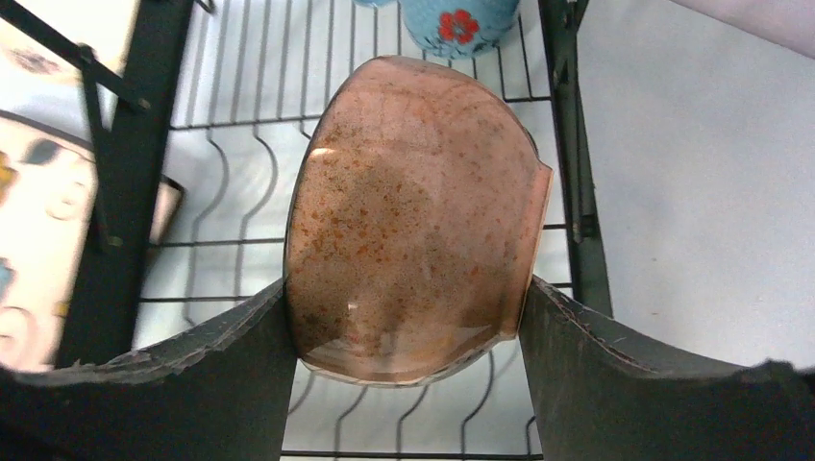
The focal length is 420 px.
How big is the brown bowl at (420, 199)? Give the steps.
Physical size ~ 9.5 cm
Edges: (379, 385), (448, 69)
Size in the image = sqrt((448 - 379)**2 + (385 - 69)**2) = 323 px
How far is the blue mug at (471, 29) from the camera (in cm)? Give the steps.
Physical size ~ 7.1 cm
Edges: (407, 29), (510, 29)
Size in the image = 510 - 407 = 103 px
Distance = focal length * physical size / size in the image = 420 * 7.1 / 103 = 29.0 cm
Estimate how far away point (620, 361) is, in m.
0.072
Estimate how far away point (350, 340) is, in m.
0.113
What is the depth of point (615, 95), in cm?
29.2
